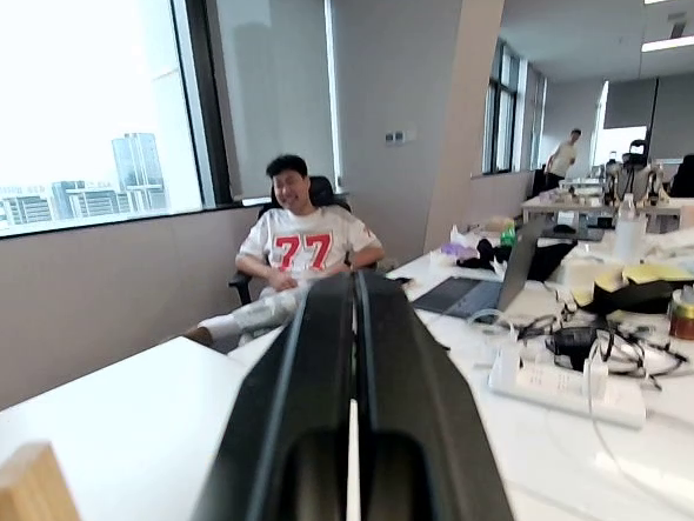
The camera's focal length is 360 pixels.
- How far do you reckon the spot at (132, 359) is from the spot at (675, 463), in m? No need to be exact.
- 0.96 metres
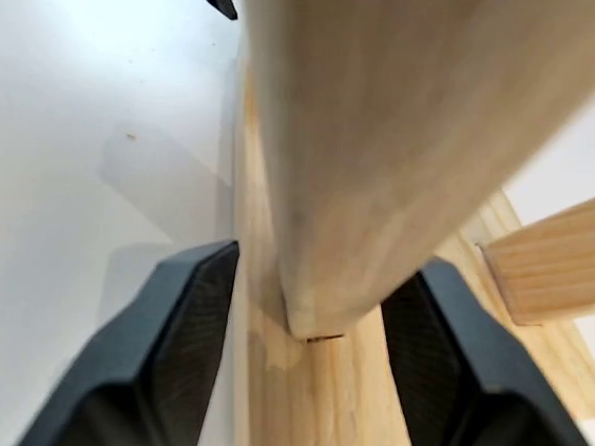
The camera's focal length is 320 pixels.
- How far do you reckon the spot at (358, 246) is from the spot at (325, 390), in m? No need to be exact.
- 0.07 metres
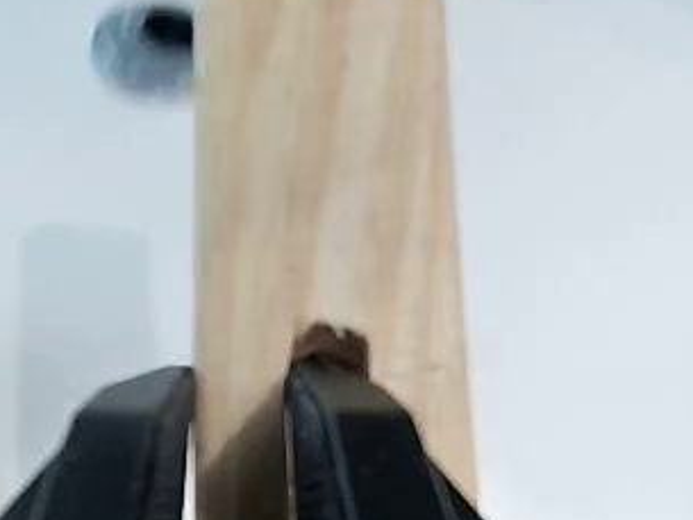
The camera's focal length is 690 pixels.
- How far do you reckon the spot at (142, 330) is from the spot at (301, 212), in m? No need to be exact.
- 0.13 metres
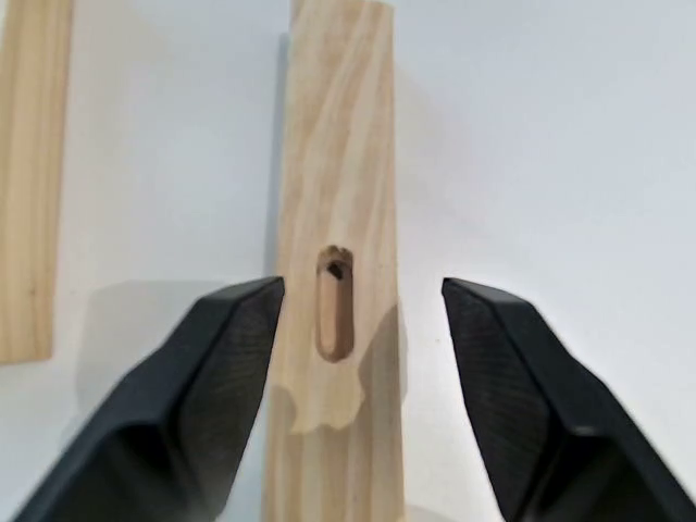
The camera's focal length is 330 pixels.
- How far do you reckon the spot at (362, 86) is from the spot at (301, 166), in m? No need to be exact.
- 0.04 metres
